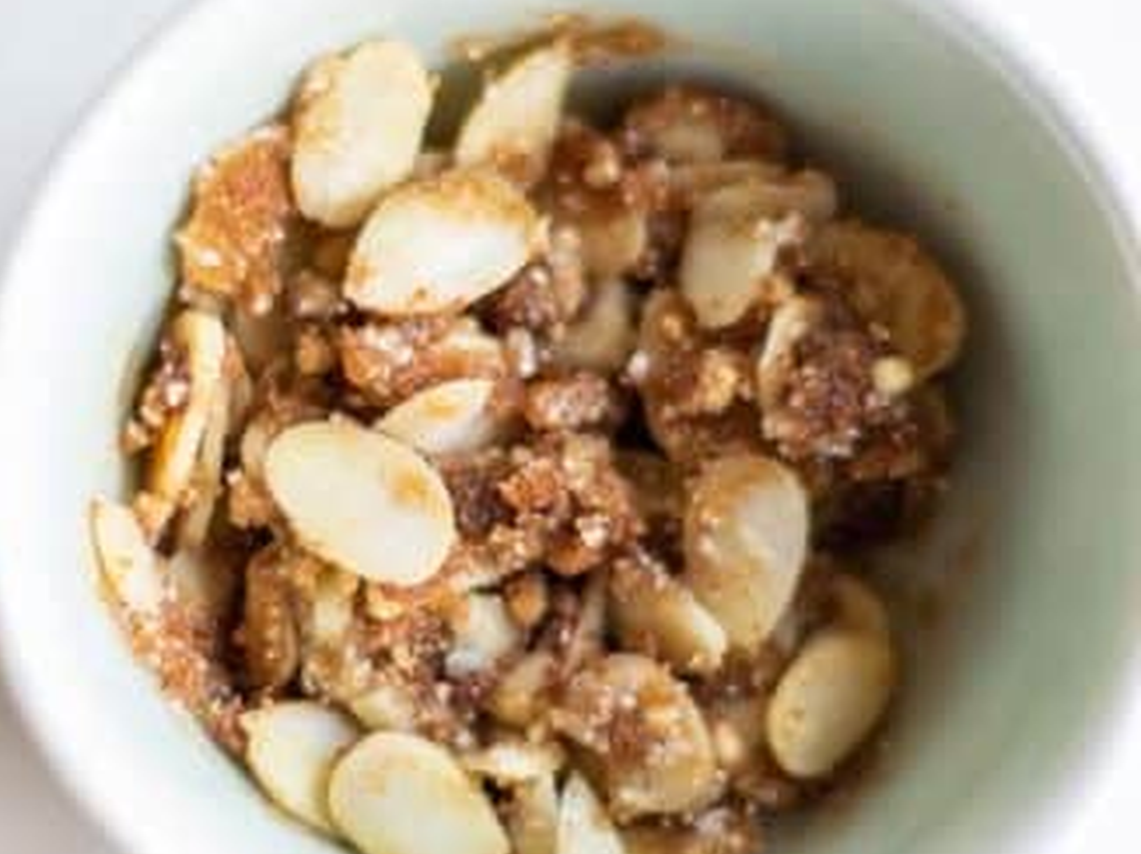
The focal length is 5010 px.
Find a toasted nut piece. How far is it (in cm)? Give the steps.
Pixel: (194, 414)
Edges: (180, 505), (204, 313)
Span in the image = sqrt((204 - 180)^2 + (505 - 313)^2) = 193 px
Real span ≈ 1.7 cm
Depth = focal length * real span / span in the image = 5010 * 1.7 / 193 = 44.1 cm
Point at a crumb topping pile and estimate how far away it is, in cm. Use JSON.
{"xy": [526, 470], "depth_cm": 43.5}
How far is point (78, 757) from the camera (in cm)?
41.7
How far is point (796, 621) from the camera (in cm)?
44.3
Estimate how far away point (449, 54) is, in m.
0.441
